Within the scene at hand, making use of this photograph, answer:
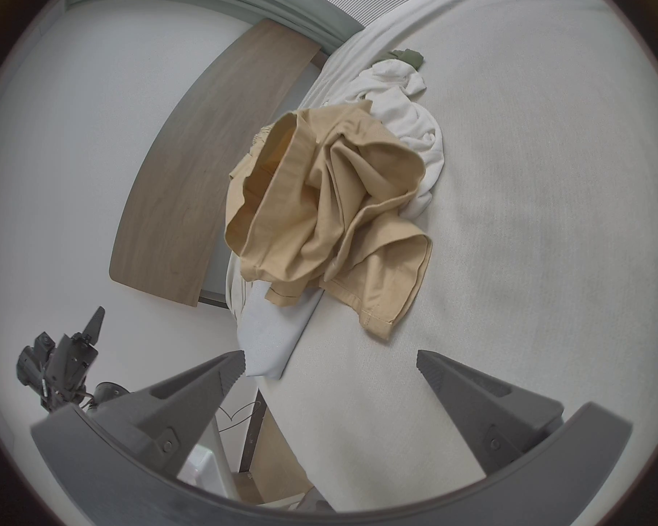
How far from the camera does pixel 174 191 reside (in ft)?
1.787

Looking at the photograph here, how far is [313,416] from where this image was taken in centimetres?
17.0

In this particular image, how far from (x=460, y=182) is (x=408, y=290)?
0.097 meters

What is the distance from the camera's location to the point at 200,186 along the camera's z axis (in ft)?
1.934

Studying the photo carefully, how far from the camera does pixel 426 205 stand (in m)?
0.141

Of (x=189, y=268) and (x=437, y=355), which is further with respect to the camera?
(x=189, y=268)

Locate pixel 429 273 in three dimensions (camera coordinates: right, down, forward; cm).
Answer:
(7.5, 0.8, 12.9)

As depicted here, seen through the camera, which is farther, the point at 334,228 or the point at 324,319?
the point at 324,319

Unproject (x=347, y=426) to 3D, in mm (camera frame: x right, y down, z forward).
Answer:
(17, 146, 135)

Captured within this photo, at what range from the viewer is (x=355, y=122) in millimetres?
128

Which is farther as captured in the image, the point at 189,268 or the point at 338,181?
the point at 189,268

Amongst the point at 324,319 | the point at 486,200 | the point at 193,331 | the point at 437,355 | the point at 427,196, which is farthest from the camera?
the point at 193,331

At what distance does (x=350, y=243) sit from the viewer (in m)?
0.160

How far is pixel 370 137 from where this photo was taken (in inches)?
4.72

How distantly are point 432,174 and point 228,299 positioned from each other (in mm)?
703

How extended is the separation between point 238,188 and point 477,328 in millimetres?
262

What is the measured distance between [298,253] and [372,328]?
0.298 feet

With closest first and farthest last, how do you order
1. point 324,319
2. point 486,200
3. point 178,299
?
point 486,200, point 324,319, point 178,299

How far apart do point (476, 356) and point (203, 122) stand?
0.956 metres

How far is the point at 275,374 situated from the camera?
23.1 centimetres

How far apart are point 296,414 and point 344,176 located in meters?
0.266

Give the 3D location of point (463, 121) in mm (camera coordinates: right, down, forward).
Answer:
(126, -132, 124)

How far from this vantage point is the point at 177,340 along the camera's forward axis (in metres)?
0.678
